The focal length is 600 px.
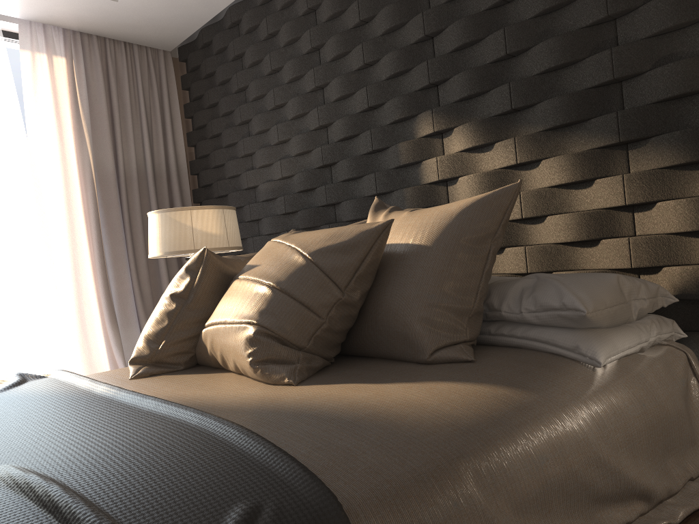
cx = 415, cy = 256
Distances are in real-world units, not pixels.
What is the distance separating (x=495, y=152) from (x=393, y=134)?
0.60 m

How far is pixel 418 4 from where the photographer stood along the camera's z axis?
8.28ft

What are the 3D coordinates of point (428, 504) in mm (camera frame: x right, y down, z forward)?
(20, 395, 954)

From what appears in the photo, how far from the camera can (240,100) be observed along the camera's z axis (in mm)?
3687

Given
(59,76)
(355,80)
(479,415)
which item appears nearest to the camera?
(479,415)

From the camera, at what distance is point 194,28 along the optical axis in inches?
154

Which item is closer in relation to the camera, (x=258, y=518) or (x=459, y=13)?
(x=258, y=518)

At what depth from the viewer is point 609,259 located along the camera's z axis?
1.96 m

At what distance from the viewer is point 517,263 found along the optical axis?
2.22m

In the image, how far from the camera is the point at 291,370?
58.5 inches

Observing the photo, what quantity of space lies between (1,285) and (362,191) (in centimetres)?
219

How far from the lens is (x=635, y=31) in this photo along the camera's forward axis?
185 cm

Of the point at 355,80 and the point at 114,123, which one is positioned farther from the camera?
the point at 114,123

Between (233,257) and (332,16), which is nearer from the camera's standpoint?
(233,257)

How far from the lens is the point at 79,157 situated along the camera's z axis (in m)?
3.73

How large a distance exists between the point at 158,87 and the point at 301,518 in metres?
4.11

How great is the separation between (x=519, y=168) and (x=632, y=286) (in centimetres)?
69

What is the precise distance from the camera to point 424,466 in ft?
3.30

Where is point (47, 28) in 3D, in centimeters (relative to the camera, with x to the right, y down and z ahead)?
(-224, -139, 365)

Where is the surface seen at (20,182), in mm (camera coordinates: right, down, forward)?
(-2307, -430, 3511)

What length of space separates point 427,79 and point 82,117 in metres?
2.48

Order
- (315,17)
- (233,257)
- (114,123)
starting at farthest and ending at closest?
(114,123) → (315,17) → (233,257)

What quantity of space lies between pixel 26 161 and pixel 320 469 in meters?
3.48
